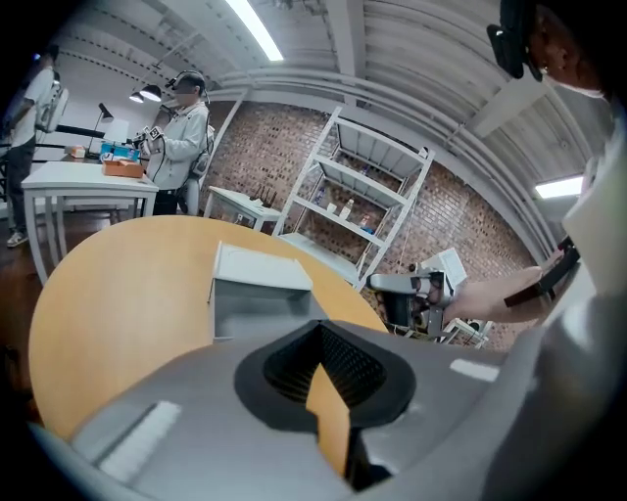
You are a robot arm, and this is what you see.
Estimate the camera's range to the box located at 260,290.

13.9 inches

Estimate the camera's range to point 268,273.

14.3 inches

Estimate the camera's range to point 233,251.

14.2 inches

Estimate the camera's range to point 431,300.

7.9 inches

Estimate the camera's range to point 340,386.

3.1 inches

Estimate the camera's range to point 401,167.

56.6 inches

